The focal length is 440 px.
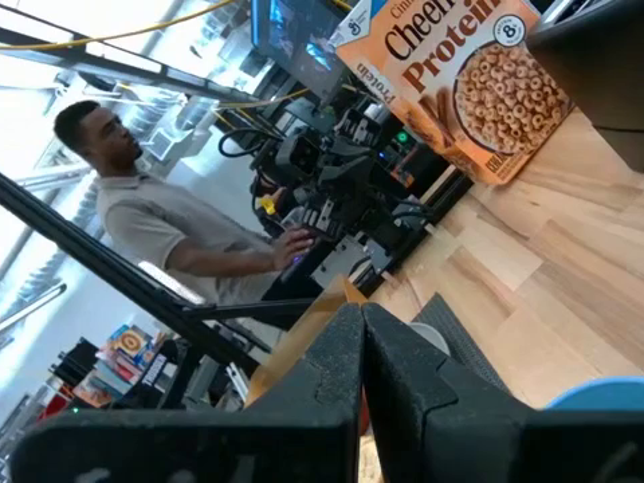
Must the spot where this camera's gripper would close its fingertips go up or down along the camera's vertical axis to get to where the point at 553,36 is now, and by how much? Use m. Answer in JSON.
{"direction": "up", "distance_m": 0.173}

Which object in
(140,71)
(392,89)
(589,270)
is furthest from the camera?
(140,71)

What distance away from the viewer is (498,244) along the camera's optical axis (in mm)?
512

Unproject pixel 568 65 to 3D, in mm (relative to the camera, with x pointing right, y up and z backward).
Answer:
(190, 136, -334)

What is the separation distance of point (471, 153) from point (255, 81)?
14.049 feet

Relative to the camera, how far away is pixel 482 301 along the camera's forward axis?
1.513ft

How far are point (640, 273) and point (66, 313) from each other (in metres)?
4.52

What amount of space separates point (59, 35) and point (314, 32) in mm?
2095

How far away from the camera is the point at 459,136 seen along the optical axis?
58.6 cm

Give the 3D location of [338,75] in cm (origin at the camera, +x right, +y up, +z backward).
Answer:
(5.2, 51.3, -135.2)

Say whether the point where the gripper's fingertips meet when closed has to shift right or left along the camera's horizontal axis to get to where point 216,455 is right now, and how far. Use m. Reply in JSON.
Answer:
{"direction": "left", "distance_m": 0.019}

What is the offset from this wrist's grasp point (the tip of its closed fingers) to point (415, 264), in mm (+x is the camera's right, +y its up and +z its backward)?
(136, -17, -573)

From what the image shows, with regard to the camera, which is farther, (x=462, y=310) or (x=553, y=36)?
(x=462, y=310)

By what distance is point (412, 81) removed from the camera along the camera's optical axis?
57.5cm

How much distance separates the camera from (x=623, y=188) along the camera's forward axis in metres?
0.39

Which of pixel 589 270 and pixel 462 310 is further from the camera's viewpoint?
pixel 462 310

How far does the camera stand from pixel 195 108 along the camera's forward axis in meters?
5.20

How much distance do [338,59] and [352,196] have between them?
0.84 meters

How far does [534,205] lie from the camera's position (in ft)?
1.65

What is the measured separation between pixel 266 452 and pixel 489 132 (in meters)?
0.62

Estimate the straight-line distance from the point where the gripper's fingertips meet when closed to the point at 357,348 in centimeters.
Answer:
3.1

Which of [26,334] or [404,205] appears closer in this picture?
[404,205]

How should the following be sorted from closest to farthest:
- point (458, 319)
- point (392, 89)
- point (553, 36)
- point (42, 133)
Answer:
1. point (553, 36)
2. point (458, 319)
3. point (392, 89)
4. point (42, 133)

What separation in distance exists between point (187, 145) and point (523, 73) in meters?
5.10

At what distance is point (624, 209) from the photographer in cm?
37.2

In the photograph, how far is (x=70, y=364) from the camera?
2.75 m

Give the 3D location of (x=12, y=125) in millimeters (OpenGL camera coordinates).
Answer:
(-2494, 937, -3491)
